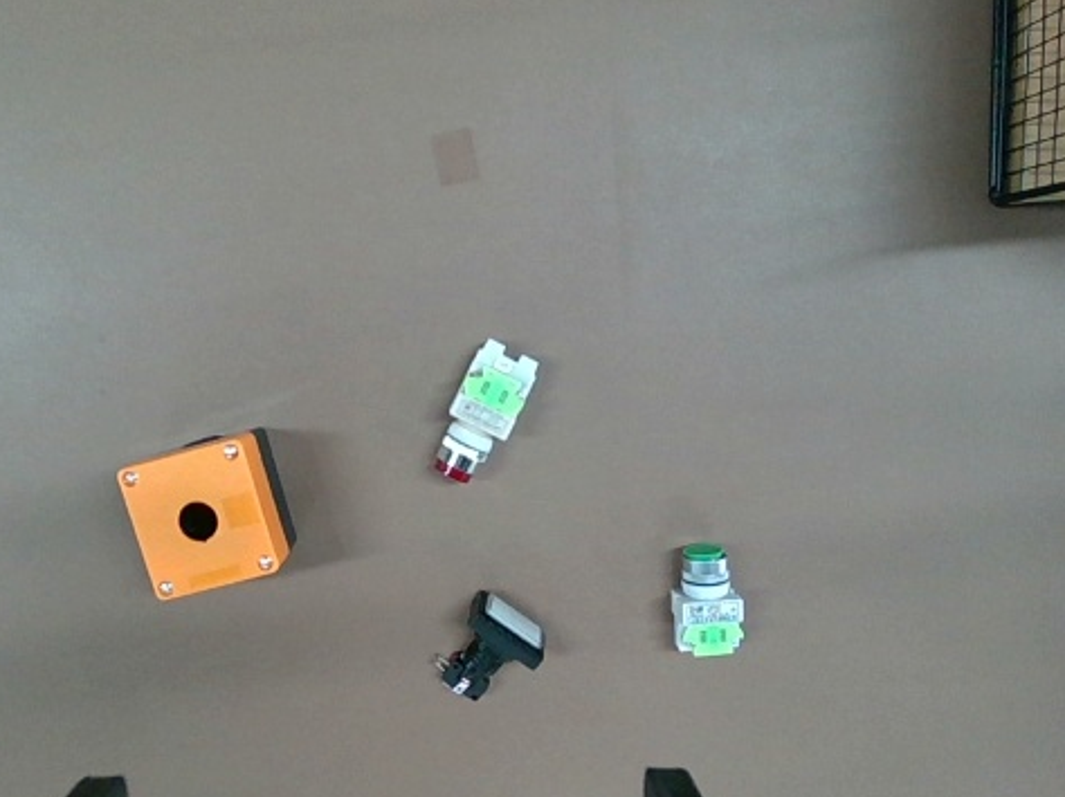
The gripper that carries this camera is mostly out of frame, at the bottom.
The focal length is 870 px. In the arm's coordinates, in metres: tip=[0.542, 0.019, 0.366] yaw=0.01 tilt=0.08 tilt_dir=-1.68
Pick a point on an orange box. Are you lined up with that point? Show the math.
Orange box: at (207, 508)
Going straight down, the gripper lands at: (436, 467)
Gap right in the image ≈ -0.127 m
Gap up in the image ≈ -0.015 m
Image right, in the arm's axes = (cos(yaw), sin(yaw)) = (cos(0.01), sin(0.01)) = (1.000, 0.010)
Image up, in the arm's axes = (-sin(yaw), cos(yaw)) = (-0.010, 1.000)
Move = gap right × image right + gap up × image up = -0.127 × (1.000, 0.010) + (-0.015) × (-0.010, 1.000) = (-0.127, -0.016) m
Goal = tip + move = (0.542, 0.019) + (-0.127, -0.016) = (0.415, 0.003) m
Length of the move = √((-0.127)² + (-0.016)²) = 0.128 m
Lined up (within 0.02 m)? 0.128 ≥ 0.02, so no
